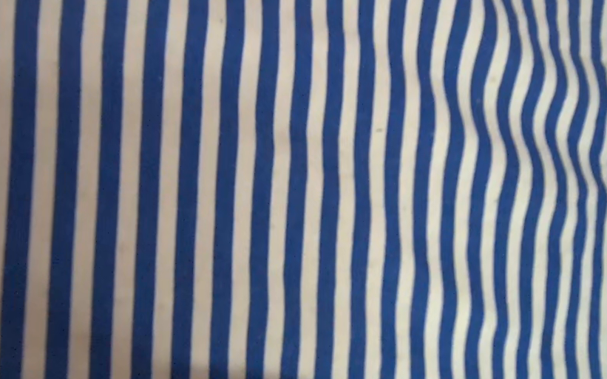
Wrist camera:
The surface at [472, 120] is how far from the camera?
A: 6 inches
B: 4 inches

A

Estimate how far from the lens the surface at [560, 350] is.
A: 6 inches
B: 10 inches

A

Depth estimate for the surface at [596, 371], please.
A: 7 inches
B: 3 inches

A

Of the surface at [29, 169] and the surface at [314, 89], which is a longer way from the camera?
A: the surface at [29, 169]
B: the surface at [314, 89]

B

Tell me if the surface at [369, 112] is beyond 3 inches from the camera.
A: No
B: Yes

B

